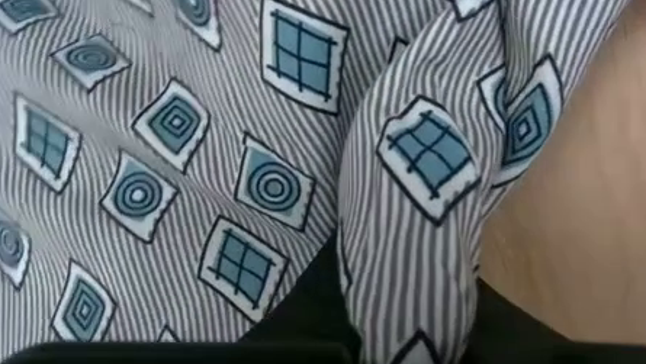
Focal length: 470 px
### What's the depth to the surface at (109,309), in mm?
139 mm

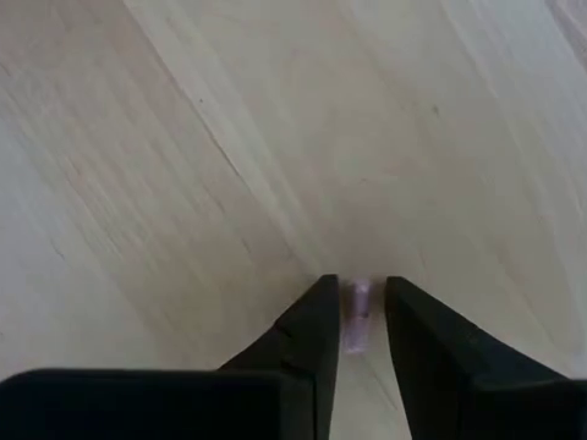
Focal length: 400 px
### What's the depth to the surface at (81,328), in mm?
108 mm

